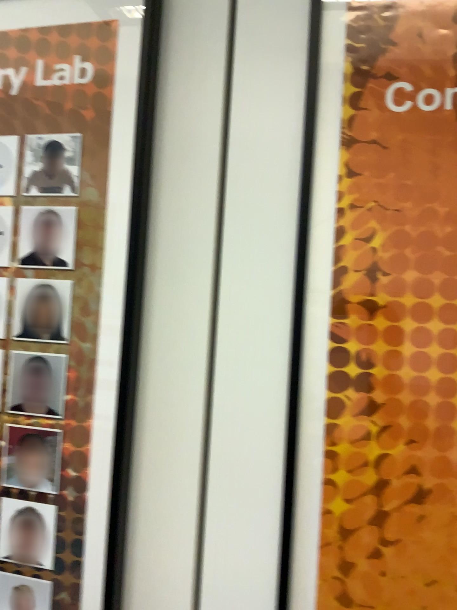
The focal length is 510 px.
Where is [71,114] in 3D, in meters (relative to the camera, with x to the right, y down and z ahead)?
(-0.19, -0.23, 0.63)

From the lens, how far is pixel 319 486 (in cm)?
53

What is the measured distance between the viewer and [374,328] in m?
0.53

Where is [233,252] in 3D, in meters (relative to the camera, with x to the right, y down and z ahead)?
(0.01, -0.05, 0.59)

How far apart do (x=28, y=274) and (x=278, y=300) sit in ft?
1.04

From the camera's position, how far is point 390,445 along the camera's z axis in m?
0.51

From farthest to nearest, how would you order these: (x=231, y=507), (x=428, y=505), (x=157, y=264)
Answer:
(x=157, y=264)
(x=231, y=507)
(x=428, y=505)

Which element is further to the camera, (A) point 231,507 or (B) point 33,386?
(B) point 33,386

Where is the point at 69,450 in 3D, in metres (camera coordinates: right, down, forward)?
(-0.19, 0.18, 0.60)

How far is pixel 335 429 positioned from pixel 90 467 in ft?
0.93

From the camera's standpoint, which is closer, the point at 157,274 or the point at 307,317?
the point at 307,317

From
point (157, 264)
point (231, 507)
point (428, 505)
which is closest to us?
point (428, 505)

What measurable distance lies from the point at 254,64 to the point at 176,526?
0.54 metres

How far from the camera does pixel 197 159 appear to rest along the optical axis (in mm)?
603

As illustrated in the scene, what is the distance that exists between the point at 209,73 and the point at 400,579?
0.58 metres

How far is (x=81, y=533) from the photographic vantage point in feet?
1.94

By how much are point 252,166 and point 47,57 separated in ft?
0.98

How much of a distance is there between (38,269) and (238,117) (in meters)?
0.31

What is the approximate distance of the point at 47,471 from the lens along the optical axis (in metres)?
0.61

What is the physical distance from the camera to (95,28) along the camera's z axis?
2.04 ft

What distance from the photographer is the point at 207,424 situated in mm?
584

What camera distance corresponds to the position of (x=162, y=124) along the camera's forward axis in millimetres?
619

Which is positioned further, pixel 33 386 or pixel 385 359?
pixel 33 386
